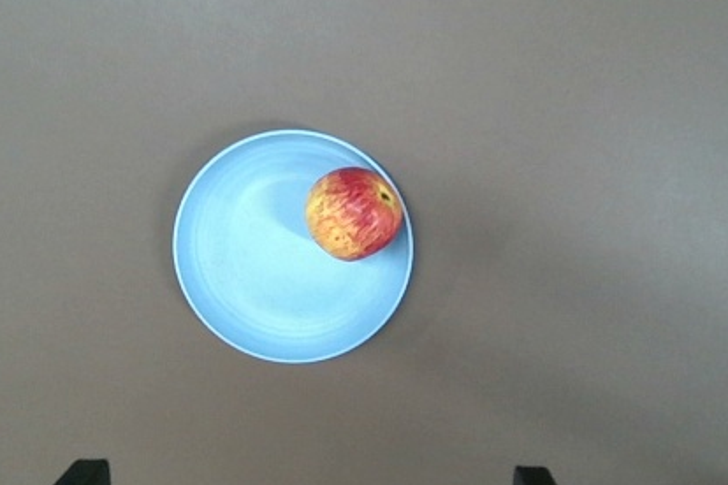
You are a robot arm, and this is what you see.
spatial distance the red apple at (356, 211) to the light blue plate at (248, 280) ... 5.4 inches
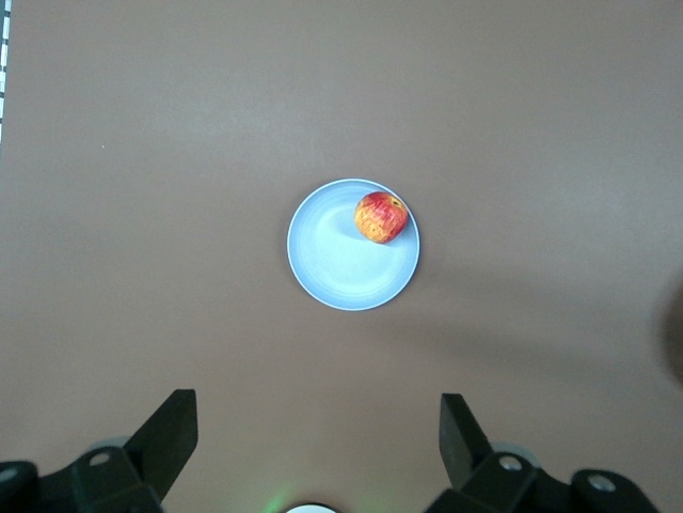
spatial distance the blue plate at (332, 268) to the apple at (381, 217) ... 5.2 inches
